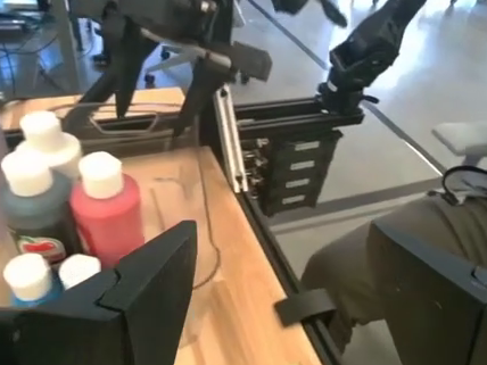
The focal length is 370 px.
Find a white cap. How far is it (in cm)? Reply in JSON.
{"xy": [101, 167], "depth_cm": 25.5}
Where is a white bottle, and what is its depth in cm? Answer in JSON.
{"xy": [48, 141], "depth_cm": 29.1}
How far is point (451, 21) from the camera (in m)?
4.44
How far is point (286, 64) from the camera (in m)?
2.97
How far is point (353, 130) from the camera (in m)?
2.34
